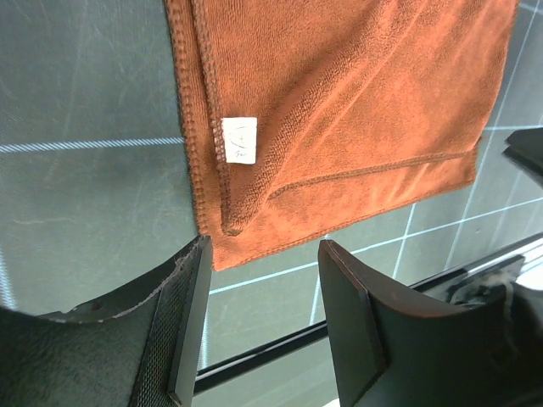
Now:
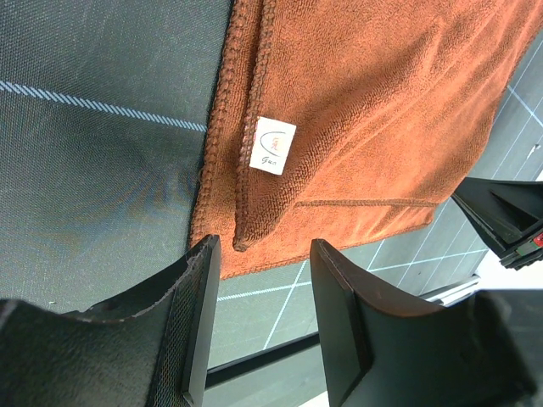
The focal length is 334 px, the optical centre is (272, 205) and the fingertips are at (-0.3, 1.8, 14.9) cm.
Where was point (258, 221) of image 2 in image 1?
[239, 207]
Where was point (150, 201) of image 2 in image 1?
[155, 208]
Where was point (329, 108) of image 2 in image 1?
[292, 93]
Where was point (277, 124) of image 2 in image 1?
[240, 120]
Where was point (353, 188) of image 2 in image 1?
[352, 159]
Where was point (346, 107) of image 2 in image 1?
[306, 87]
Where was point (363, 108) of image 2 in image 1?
[320, 85]
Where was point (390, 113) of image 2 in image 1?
[358, 79]
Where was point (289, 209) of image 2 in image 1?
[270, 191]
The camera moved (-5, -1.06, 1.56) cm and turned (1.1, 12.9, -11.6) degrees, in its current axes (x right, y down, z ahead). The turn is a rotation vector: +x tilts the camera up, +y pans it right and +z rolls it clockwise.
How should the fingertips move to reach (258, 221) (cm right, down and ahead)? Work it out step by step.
In image 1: (239, 207)
Lens distortion: small
With the camera's turn undone = (239, 207) rotated by (-1.1, -12.9, 11.6) degrees = (160, 199)
Disparity in x = 160 − 258 = -98 px
Pixels from centre = 160 − 272 = -112 px
Depth = (focal length × move right − pixels from centre × move ahead) / disparity = (334 × (-5) − (-112) × 1.56) / (-98) = (-1670 − (-174.72)) / (-98) = -1495.28 / (-98) = 15.3 cm
Right of the camera = (x − centre x) × depth / focal length = (258 − 272) × 15.3 / 334 = -0.6 cm
Down from the camera = (y − centre y) × depth / focal length = (221 − 205) × 15.3 / 334 = 0.7 cm
From the fingertips = (right, down, depth) − fingertips = (-0.6, 0.7, 15.3) − (-0.3, 1.8, 14.9) = (-0.3, -1.1, 0.4) cm
Is that point where the fingertips would close? maybe
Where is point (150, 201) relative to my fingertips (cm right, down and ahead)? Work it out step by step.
In image 1: (155, 208)
Lens distortion: small
With the camera's turn undone = (155, 208) rotated by (-1.1, -12.9, 11.6) degrees = (64, 181)
Disparity in x = 64 − 150 = -86 px
Pixels from centre = 64 − 272 = -208 px
Depth = (focal length × move right − pixels from centre × move ahead) / disparity = (334 × (-5) − (-208) × 1.56) / (-86) = (-1670 − (-324.48)) / (-86) = -1345.52 / (-86) = 15.6 cm
Right of the camera = (x − centre x) × depth / focal length = (150 − 272) × 15.6 / 334 = -5.7 cm
Down from the camera = (y − centre y) × depth / focal length = (201 − 205) × 15.6 / 334 = -0.2 cm
From the fingertips = (right, down, depth) − fingertips = (-5.7, -0.2, 15.6) − (-0.3, 1.8, 14.9) = (-5.4, -2.0, 0.7) cm
Is that point where the fingertips would close? no
